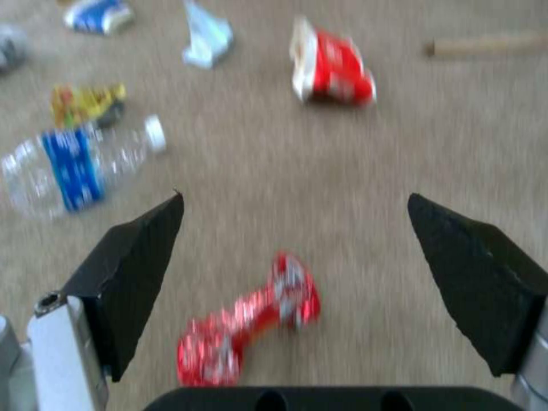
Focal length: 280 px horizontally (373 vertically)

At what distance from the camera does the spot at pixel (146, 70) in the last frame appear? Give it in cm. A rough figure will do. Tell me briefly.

54 centimeters or so.

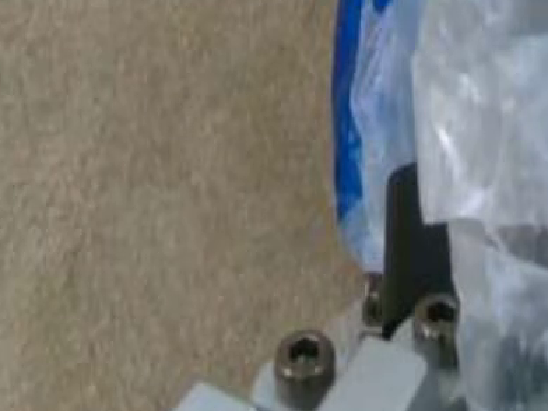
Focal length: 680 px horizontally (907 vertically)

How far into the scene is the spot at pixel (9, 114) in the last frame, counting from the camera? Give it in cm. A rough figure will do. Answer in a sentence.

I'd say 43 centimeters.

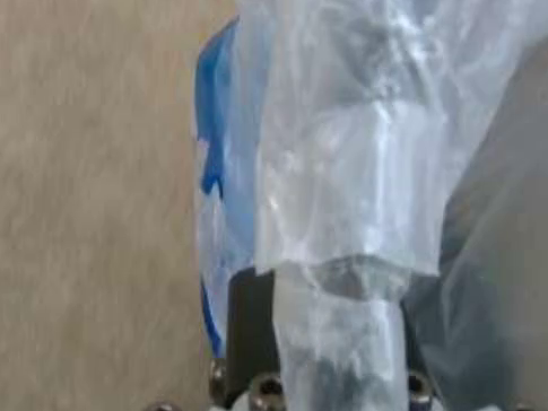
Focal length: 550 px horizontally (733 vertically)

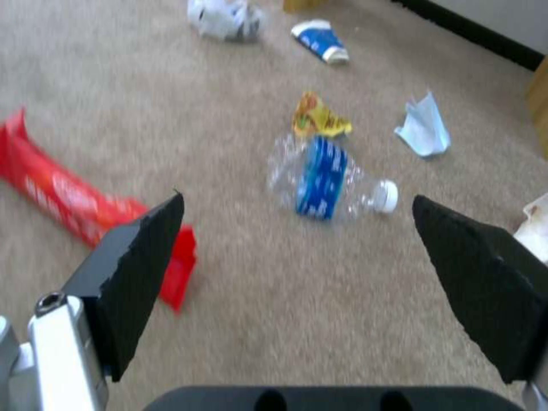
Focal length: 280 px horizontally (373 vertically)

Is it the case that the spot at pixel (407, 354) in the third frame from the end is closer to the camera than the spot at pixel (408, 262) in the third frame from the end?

yes

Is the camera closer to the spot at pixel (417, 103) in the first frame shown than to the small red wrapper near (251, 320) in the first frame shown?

no

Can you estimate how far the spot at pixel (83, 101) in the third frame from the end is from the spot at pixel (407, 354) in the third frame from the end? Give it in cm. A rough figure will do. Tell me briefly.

37 centimeters or so.

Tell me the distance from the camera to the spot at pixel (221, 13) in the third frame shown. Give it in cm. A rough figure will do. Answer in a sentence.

It's roughly 43 centimeters from the lens.

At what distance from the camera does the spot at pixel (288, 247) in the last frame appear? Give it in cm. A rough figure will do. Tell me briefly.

Approximately 30 centimeters.

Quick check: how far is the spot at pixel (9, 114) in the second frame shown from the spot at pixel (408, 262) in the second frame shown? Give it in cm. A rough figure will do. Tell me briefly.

~36 centimeters

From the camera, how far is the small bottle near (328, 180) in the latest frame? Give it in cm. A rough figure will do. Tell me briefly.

31 centimeters or so.

